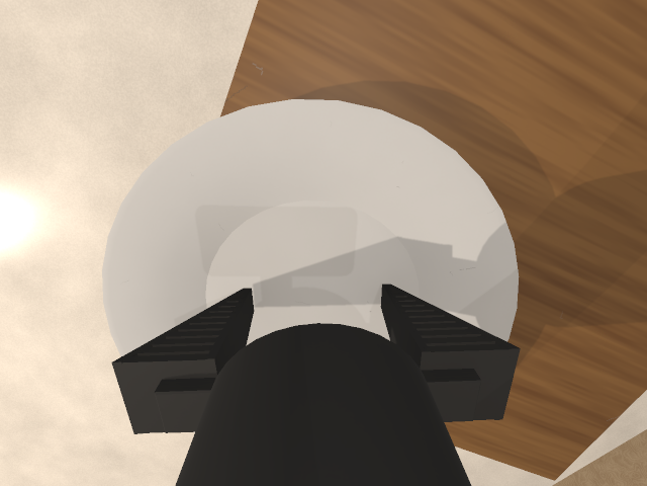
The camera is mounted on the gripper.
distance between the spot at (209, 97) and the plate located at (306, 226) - 6.8 cm
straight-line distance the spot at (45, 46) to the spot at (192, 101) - 5.9 cm
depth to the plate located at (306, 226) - 15.1 cm
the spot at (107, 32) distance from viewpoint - 12.7 cm
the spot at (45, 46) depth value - 12.8 cm
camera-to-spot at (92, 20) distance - 12.6 cm
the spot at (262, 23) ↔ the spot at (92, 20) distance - 6.6 cm
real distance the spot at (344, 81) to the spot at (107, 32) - 9.5 cm
